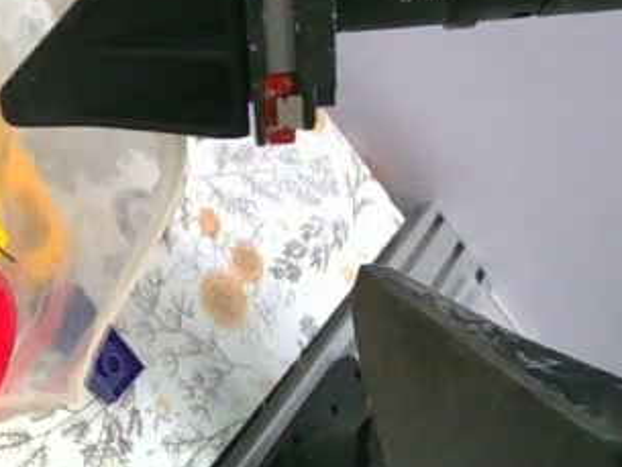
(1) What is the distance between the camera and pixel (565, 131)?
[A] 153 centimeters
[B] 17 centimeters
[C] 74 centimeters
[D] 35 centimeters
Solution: [C]
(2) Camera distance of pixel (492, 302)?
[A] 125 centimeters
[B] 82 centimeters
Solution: [B]
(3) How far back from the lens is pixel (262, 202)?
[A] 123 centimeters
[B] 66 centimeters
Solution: [B]
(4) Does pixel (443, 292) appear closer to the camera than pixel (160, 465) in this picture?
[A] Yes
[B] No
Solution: [B]
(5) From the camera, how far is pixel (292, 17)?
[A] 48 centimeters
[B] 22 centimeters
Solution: [B]
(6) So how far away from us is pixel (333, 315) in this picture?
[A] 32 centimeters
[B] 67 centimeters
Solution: [B]
